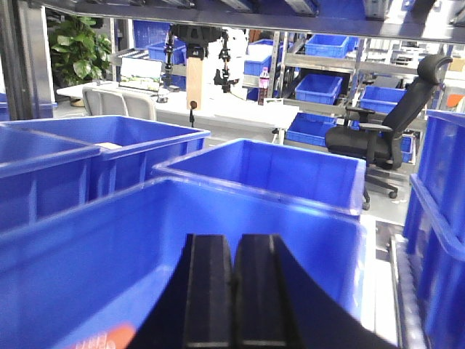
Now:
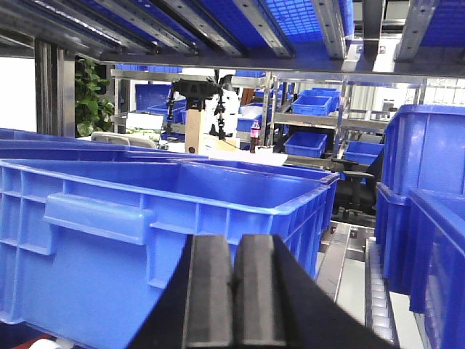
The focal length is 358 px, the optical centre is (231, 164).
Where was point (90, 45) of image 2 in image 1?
out of view
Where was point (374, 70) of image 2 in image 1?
[424, 36]
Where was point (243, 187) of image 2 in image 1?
[250, 214]
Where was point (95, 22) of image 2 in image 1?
out of view
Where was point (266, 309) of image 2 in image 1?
moved
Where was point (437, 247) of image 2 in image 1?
out of view
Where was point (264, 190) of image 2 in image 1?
[278, 220]
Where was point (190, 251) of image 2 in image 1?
on the gripper
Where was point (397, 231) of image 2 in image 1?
[452, 285]
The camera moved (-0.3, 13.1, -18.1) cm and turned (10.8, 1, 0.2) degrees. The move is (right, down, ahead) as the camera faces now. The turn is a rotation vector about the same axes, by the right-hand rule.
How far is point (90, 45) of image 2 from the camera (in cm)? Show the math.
Same point in image 1: out of view, so can't triangulate
Depth by eye ≈ 120.2 cm
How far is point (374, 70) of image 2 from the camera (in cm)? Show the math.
Same point in image 1: (424, 36)
Lens distortion: small
Without the rotation = (424, 36) rotated by (-10.8, -1, -0.2) degrees = (407, 108)
Disparity in y = 108 - 70 = 38 px
Pixels from centre = 108 - 164 = -56 px
Depth = (focal length × move down - pixels from centre × move ahead) / disparity = (358 × 13.1 - (-56) × (-18.1)) / 38 = (4689.8 - 1013.6) / 38 = 3676.2 / 38 = 96.7 cm
